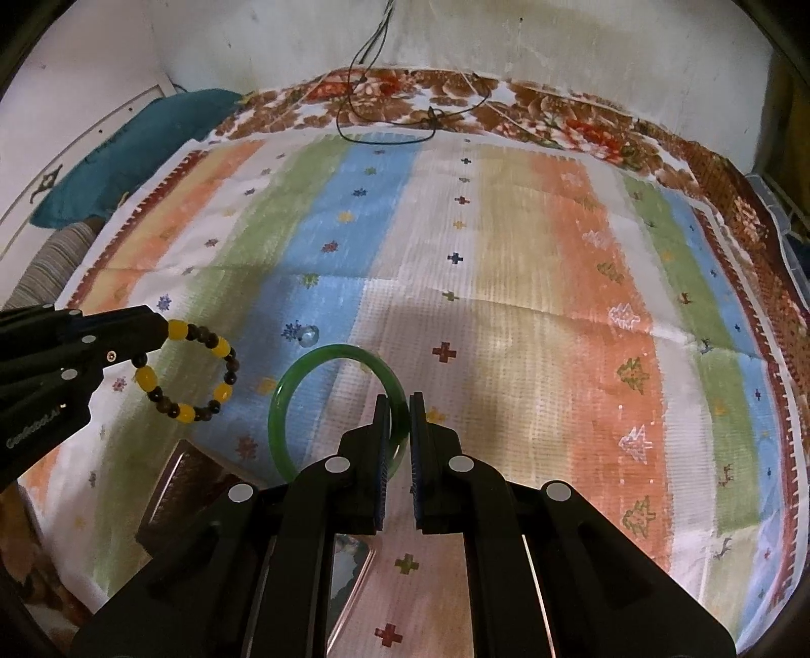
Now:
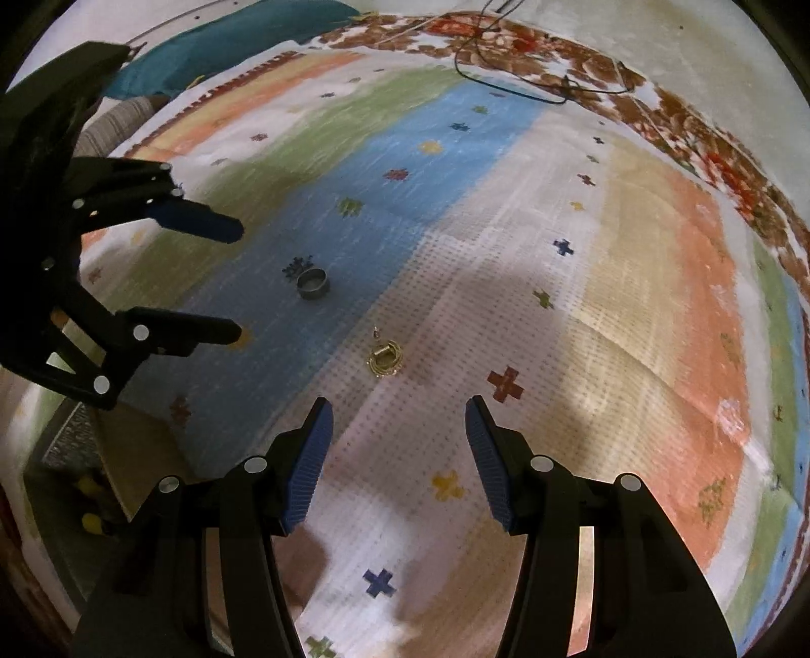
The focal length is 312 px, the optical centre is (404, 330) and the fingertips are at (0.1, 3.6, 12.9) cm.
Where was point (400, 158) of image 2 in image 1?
[327, 232]
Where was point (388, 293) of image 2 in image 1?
[356, 326]
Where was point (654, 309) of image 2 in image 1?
[531, 270]
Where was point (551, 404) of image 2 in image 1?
[476, 353]
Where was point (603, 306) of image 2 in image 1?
[491, 284]
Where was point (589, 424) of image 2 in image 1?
[505, 355]
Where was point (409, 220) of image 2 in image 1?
[352, 277]
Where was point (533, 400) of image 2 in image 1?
[464, 354]
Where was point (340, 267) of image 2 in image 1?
[320, 321]
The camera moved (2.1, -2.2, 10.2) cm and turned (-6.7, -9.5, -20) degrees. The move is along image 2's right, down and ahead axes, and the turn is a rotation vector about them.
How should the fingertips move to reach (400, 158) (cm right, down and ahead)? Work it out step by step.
In image 1: (327, 232)
Lens distortion: too large to triangulate
Depth by eye ≈ 24.3 cm
Right of the camera ≈ -0.3 cm
Down from the camera ≈ -15.1 cm
Offset = (right, down, depth) - fingertips = (-0.3, -15.1, 24.3) - (0.1, 3.6, 12.9) = (-0.4, -18.7, 11.4) cm
Between the fingers? no
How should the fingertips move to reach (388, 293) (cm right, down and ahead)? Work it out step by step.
In image 1: (356, 326)
Lens distortion: small
Without the rotation = (356, 326) rotated by (6.7, 9.5, 20) degrees = (417, 283)
Parallax in x = 417 - 388 = 29 px
Pixels from centre = 417 - 404 = 13 px
Depth = (focal length · move right - pixels from centre · move ahead) / parallax = (312 · 2.1 - 13 · 10.2) / 29 = (655.2 - 132.6) / 29 = 522.6 / 29 = 18.0 cm
Right of the camera = (x - centre x) · depth / focal length = (388 - 404) · 18.0 / 312 = -0.9 cm
Down from the camera = (y - centre y) · depth / focal length = (293 - 330) · 18.0 / 312 = -2.1 cm
Offset = (right, down, depth) - fingertips = (-0.9, -2.1, 18.0) - (0.1, 3.6, 12.9) = (-1.0, -5.7, 5.1) cm
Between the fingers? no
